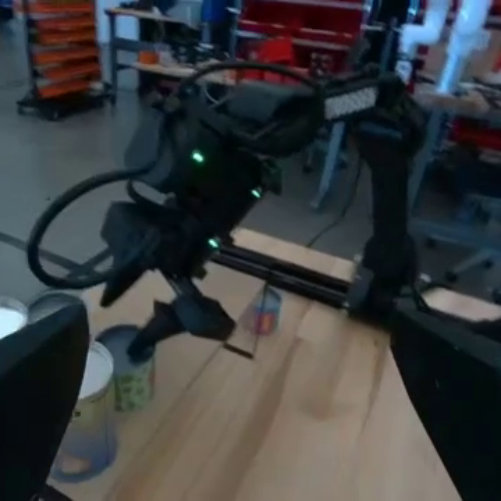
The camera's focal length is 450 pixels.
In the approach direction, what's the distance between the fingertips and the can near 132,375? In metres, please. 0.257 metres.
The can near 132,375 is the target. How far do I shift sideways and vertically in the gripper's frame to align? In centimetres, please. Left by 8.1 centimetres, then down by 19.1 centimetres.
